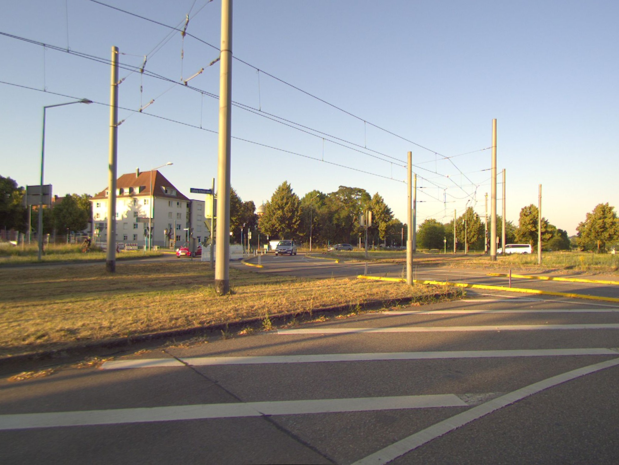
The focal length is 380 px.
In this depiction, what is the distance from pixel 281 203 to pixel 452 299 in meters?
60.6

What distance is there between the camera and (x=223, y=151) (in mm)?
8807

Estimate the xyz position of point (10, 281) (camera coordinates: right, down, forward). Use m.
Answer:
(-8.75, 1.38, 10.74)

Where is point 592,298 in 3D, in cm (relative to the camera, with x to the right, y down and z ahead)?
(664, 149, 925)

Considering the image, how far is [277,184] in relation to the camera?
2748 inches

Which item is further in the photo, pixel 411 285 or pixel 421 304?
pixel 411 285

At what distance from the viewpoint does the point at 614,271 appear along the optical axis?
52.8ft

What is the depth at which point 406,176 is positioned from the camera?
33.9 ft

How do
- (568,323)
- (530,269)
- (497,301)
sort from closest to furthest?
1. (568,323)
2. (497,301)
3. (530,269)

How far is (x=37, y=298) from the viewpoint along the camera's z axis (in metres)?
8.05

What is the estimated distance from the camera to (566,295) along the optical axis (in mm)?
9621

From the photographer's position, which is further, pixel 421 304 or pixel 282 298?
pixel 421 304

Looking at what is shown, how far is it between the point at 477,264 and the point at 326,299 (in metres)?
14.5

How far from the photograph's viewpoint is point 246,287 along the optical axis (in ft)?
32.3

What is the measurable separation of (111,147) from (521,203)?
78.3 meters

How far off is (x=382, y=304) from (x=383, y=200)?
234ft

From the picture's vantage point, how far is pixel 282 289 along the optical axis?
8.55 m

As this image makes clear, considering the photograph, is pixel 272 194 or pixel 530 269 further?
pixel 272 194

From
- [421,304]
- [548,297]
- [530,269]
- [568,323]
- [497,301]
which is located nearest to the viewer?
[568,323]

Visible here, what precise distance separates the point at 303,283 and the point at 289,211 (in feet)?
191

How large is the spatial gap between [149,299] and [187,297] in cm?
77

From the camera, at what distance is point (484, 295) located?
9.30m

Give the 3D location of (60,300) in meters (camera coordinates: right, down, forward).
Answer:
(-5.18, 1.36, 7.67)
